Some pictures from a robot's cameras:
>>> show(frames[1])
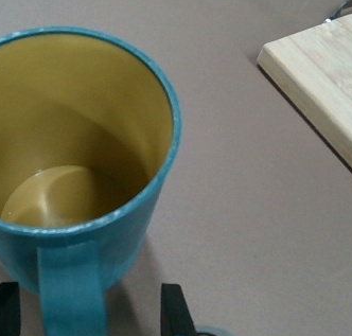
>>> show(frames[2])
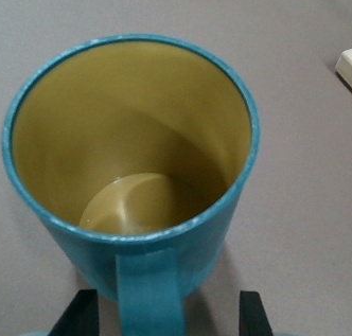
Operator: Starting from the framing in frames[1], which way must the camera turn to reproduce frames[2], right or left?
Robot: Left.
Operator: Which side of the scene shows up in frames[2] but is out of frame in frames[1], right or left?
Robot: Left.
